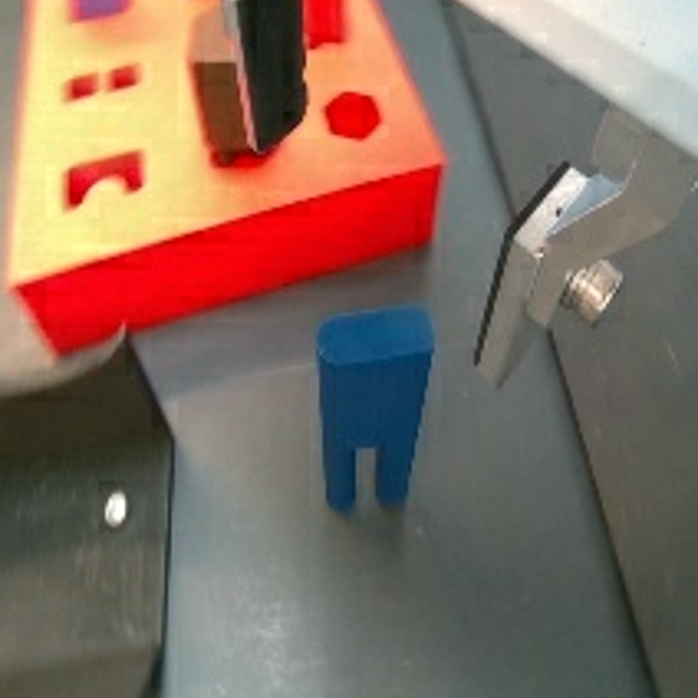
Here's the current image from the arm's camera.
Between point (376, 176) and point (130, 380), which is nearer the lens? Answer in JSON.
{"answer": "point (130, 380)"}
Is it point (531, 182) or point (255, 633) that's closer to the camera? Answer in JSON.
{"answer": "point (255, 633)"}
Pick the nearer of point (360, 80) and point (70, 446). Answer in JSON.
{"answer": "point (70, 446)"}
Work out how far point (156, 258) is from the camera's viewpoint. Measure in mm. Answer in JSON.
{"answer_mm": 264}
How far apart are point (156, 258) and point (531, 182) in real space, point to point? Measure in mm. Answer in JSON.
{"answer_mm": 225}
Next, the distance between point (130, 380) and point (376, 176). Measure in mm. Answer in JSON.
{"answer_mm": 147}
